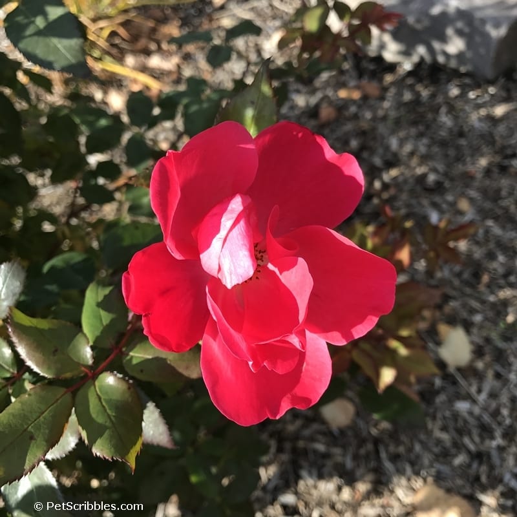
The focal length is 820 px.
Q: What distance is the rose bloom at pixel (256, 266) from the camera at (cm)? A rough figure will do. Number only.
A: 22
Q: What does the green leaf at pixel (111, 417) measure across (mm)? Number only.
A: 18
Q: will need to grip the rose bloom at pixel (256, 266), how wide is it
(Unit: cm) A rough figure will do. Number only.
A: 7
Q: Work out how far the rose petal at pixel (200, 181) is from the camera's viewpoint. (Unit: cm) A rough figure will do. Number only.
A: 21
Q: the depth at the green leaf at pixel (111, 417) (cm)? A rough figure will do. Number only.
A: 22
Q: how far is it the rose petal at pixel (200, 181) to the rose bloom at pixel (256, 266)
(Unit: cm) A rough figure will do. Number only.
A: 3
